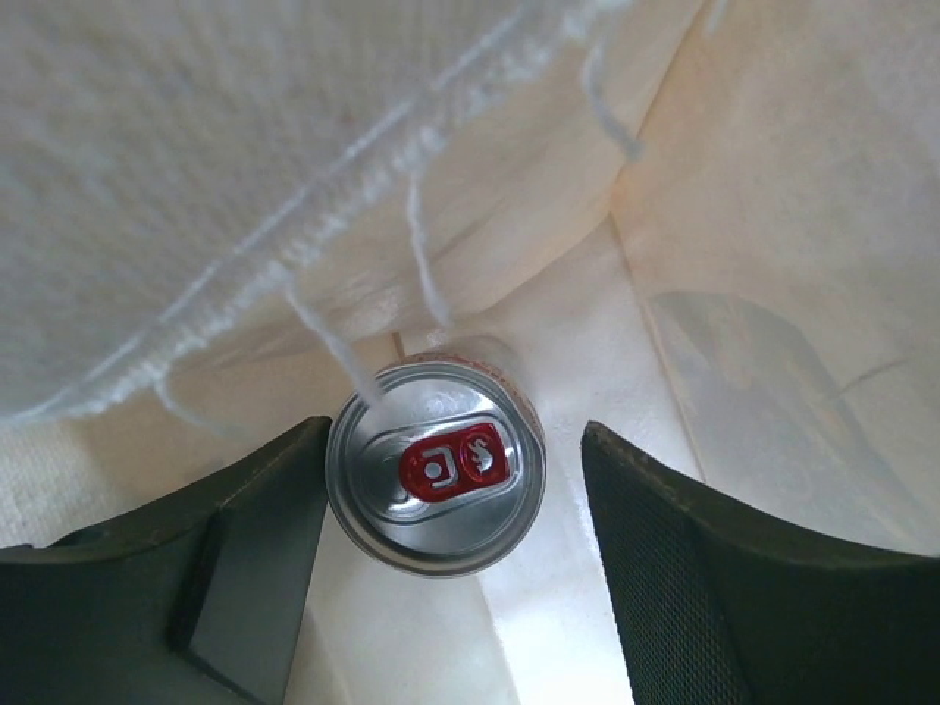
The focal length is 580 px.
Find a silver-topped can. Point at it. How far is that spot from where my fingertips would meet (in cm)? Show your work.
Where the fingertips would meet: at (453, 427), depth ≈ 14.9 cm
Silver-topped can: at (435, 470), depth ≈ 13.7 cm
Ahead = object depth - fingertip depth = 13.7 - 14.9 = -1.2 cm
Right of the fingertips ≈ -0.4 cm
Down from the fingertips ≈ 0.9 cm
Distance = √(ahead² + right² + down²) = √((-1.2)² + (-0.4)² + 0.9²) = 1.6 cm
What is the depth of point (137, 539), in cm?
7.2
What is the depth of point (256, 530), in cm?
9.6
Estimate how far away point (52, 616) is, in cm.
5.2
